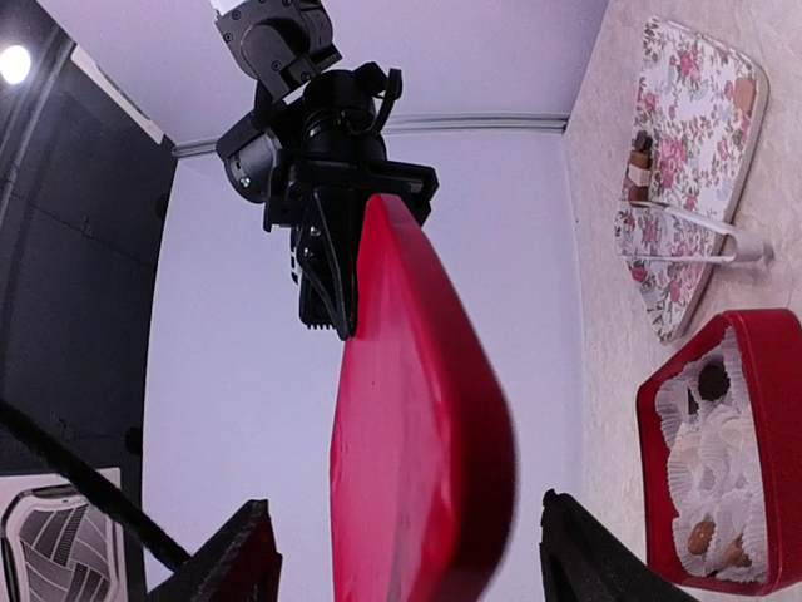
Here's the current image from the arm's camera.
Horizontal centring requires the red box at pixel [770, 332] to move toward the left.
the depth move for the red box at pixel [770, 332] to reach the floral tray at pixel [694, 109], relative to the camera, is farther
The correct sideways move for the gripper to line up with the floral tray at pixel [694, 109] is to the right.
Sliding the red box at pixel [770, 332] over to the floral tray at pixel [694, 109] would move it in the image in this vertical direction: up.
